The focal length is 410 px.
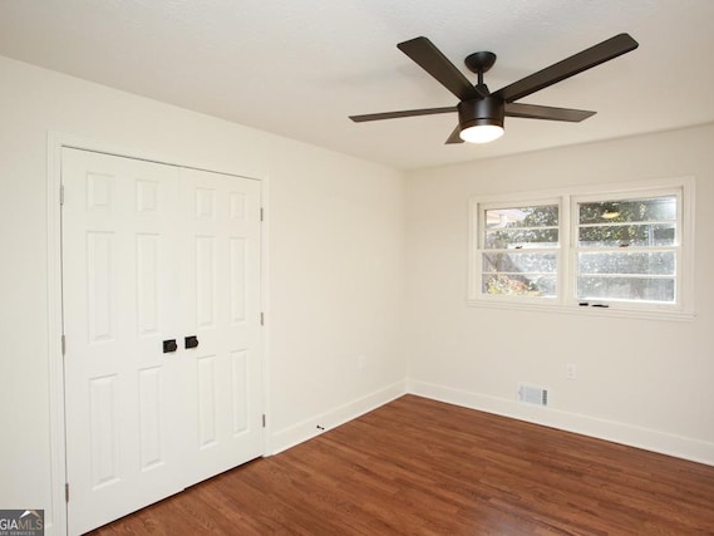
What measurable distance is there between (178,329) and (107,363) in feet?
1.44

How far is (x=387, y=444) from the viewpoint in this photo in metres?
3.36

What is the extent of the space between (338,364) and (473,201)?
83.0 inches

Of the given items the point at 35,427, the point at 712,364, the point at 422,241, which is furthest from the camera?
the point at 422,241

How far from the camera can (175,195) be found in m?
2.66

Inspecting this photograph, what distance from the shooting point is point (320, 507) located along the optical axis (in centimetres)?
252

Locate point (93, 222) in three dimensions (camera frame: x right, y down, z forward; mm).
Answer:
(-1464, -252, 2322)

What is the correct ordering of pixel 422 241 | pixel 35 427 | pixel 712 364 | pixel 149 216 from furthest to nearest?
pixel 422 241, pixel 712 364, pixel 149 216, pixel 35 427

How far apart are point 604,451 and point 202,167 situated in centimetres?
369

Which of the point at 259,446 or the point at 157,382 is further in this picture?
the point at 259,446

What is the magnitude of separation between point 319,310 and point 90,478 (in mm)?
1927

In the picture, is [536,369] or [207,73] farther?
[536,369]

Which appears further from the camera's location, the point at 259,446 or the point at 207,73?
the point at 259,446

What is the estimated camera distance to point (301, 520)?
2401mm

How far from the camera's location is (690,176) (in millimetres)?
3060

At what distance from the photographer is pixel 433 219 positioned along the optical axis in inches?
176

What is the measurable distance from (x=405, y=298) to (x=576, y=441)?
213 centimetres

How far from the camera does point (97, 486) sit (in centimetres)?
235

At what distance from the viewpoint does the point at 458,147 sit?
3605 mm

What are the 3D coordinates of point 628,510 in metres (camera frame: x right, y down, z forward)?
(1.63, 1.45, 2.43)

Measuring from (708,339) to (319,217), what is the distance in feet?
10.4

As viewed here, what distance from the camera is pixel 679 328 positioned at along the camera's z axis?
3120 mm

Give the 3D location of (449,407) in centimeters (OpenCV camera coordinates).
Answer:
(96, 143, 420)
